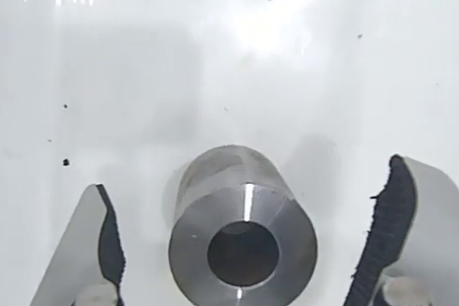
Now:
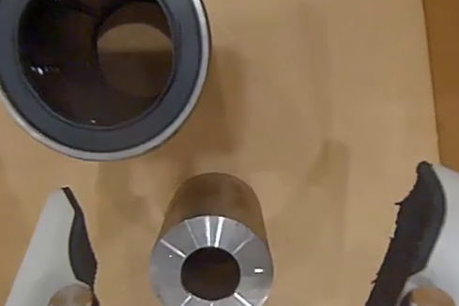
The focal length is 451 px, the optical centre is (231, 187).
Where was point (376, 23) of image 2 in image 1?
out of view
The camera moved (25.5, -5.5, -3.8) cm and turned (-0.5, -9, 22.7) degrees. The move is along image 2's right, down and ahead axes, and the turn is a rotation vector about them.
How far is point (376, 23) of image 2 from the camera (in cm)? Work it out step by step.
Match in image 1: out of view, so can't triangulate
Depth ≈ 15.9 cm
